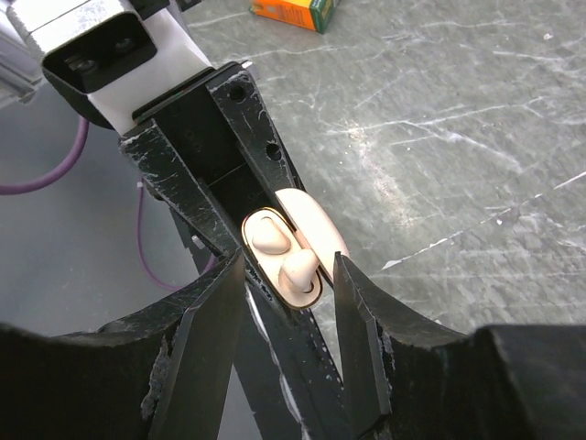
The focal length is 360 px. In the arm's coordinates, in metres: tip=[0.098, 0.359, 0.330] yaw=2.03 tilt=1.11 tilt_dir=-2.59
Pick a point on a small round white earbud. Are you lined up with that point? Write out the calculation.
Small round white earbud: at (269, 240)
Spot straight below the gripper: (292, 264)
Offset right in the picture ≈ -0.012 m
Offset up in the picture ≈ 0.012 m
Picture right, in the arm's axes = (cos(yaw), sin(yaw)) = (cos(2.03), sin(2.03)) = (-0.443, 0.896)
Picture up, in the arm's axes = (-sin(yaw), cos(yaw)) = (-0.896, -0.443)
Move = offset right * picture right + offset up * picture up = -0.012 * (-0.443, 0.896) + 0.012 * (-0.896, -0.443) = (-0.005, -0.016) m
Goal = tip + move = (0.098, 0.359) + (-0.005, -0.016) = (0.093, 0.343) m
Distance to move = sqrt((-0.005)^2 + (-0.016)^2) = 0.017 m
Lined up (within 0.02 m)? 0.017 < 0.02, so yes
